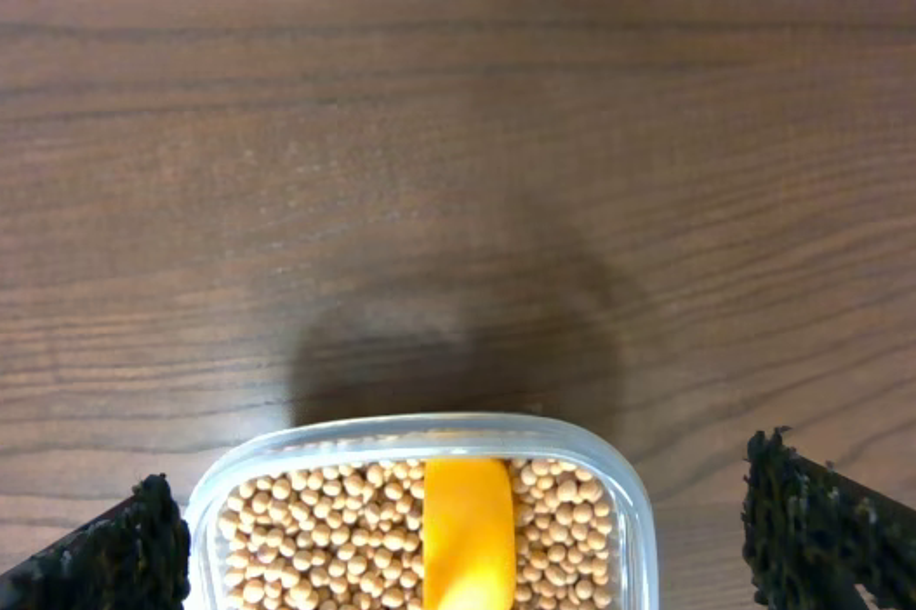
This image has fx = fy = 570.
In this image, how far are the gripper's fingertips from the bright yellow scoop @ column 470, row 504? 10 centimeters.
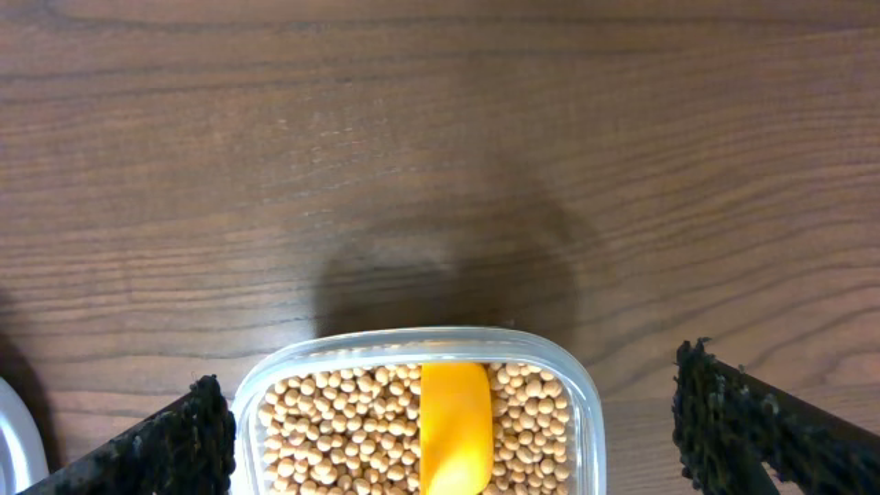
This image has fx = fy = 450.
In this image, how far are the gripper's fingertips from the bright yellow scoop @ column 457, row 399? 10 centimeters.
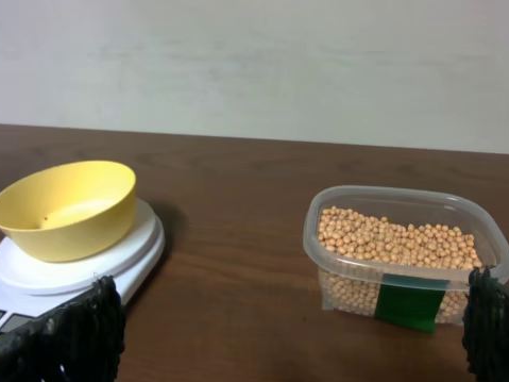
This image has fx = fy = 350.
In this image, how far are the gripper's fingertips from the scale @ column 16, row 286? 30 centimeters.
